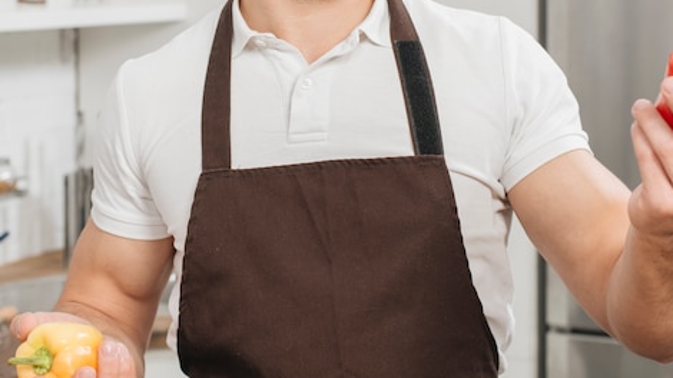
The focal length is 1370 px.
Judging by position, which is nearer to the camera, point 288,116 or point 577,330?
point 288,116

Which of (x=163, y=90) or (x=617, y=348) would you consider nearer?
(x=163, y=90)

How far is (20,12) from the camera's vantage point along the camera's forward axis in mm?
2696

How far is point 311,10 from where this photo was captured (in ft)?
5.72

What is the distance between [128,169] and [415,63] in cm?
40

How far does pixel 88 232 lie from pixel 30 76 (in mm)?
1393

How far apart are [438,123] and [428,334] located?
0.26 metres

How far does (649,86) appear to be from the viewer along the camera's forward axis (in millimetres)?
2455

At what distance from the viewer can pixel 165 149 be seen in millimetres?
1731

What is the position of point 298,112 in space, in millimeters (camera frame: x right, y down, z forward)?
(-47, -95, 1694)

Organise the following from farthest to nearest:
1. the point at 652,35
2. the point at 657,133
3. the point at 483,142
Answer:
1. the point at 652,35
2. the point at 483,142
3. the point at 657,133

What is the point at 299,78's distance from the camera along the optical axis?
171 cm

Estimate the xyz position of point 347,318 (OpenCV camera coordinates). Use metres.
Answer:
(0.01, 0.16, 1.65)

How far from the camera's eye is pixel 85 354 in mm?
1570

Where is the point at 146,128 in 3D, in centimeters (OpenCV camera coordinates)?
(-24, -8, 175)

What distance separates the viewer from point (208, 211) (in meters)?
1.71

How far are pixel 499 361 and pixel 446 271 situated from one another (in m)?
0.16

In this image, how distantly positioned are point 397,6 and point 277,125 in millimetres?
223

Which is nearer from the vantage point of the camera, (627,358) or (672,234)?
(672,234)

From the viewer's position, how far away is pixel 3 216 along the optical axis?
309cm

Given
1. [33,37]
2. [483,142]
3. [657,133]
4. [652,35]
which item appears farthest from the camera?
[33,37]

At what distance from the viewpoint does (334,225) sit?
5.53 feet

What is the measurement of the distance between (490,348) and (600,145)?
0.90 metres
